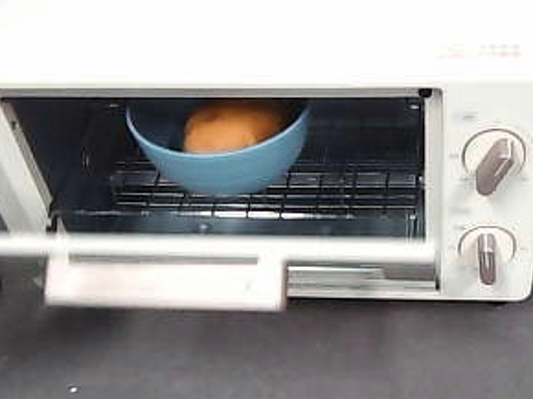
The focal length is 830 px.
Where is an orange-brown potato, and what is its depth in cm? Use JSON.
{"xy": [232, 124], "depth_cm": 52.1}
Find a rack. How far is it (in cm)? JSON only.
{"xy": [311, 186], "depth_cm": 59.7}
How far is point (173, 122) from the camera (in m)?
0.551
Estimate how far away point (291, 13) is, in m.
0.516
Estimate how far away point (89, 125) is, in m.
0.584
